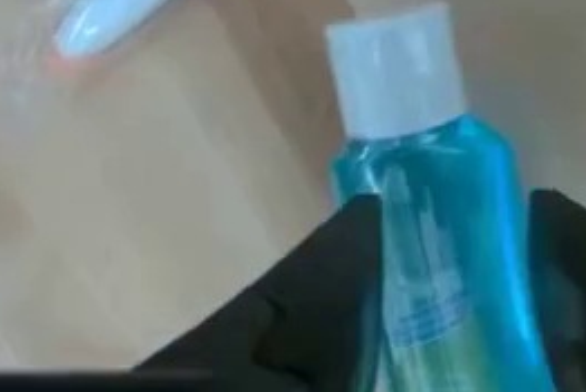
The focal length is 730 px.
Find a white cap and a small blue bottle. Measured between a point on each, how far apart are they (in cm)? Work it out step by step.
White cap: at (397, 72), depth ≈ 12.3 cm
Small blue bottle: at (435, 276), depth ≈ 12.1 cm
Offset across the image ≈ 3.4 cm
Depth offset = 12.3 - 12.1 = 0.2 cm
Distance = sqrt(offset across the image^2 + depth offset^2) = sqrt(3.4^2 + 0.2^2) = 3.4 cm
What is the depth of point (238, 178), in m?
0.158
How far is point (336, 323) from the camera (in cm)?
6.6
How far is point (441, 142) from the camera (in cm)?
12.2
